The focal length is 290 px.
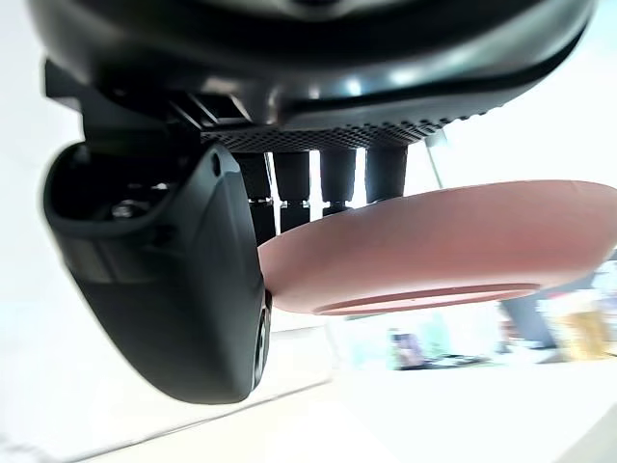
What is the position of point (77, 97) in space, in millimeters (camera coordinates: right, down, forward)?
(-42, -24, 51)

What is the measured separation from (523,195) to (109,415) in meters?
0.67

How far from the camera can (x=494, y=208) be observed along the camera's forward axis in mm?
79

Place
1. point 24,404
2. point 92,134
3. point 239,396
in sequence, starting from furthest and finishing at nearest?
point 24,404, point 239,396, point 92,134

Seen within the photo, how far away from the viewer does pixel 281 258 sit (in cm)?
9.4

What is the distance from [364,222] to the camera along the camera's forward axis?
0.278 ft

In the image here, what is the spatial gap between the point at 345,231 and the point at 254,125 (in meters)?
0.04

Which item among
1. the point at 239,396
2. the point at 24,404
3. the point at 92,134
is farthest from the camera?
the point at 24,404

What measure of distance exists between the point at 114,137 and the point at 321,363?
798mm

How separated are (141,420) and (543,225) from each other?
0.67m

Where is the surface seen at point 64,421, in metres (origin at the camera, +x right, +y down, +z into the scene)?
(-0.409, 0.303, 0.467)

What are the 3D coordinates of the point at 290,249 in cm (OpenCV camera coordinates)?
(-0.7, 0.4, 9.2)

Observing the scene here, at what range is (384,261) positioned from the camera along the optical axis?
0.08 metres

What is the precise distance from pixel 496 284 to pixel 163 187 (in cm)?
10.3

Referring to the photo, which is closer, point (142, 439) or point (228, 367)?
point (228, 367)

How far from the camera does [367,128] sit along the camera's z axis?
7.3 cm

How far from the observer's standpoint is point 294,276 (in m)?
0.09

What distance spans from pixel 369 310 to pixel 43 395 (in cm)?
59.6

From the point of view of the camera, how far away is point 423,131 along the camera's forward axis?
3.00 inches

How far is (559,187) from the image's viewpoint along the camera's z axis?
82mm

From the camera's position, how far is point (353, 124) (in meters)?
0.07

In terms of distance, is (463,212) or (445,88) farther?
(463,212)

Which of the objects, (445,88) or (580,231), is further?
(580,231)
